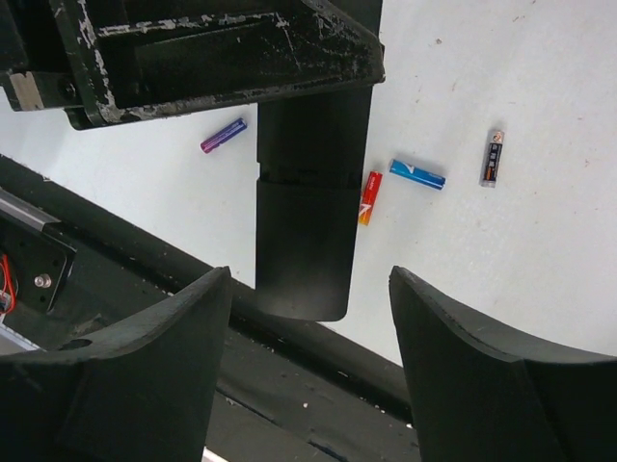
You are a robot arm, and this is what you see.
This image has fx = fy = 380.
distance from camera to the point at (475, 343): 7.6 centimetres
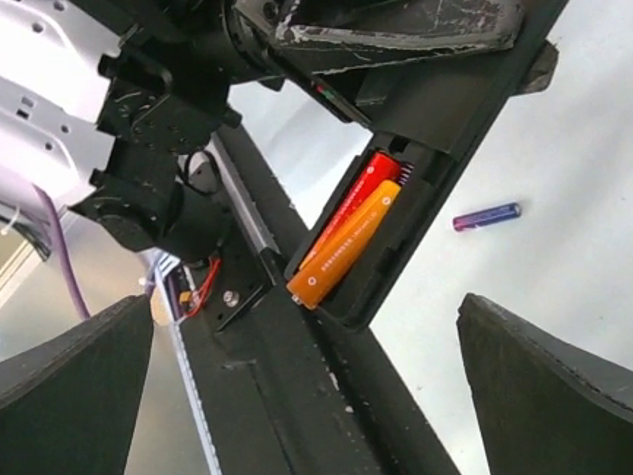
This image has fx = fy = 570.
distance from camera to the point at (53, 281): 74.8 centimetres
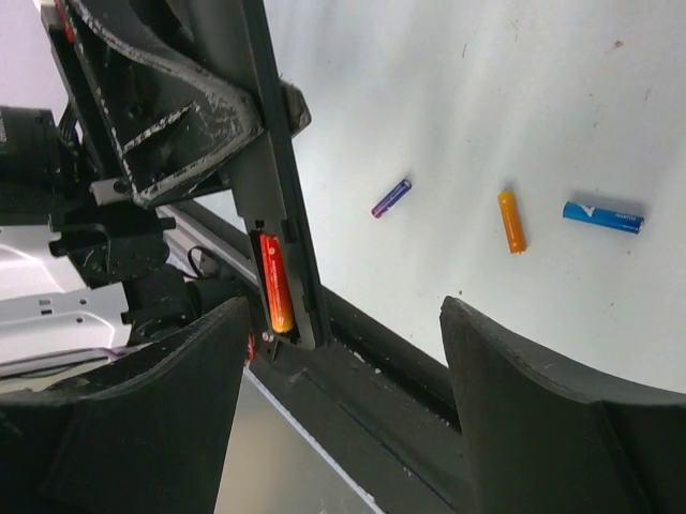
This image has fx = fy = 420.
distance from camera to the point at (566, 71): 26.8 centimetres
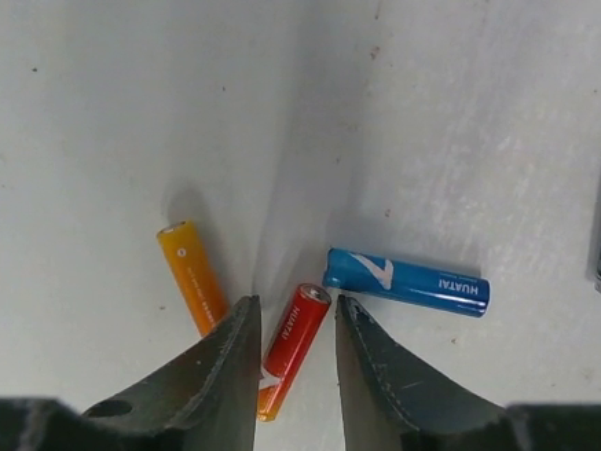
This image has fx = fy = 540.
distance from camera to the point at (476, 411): 7.2 centimetres
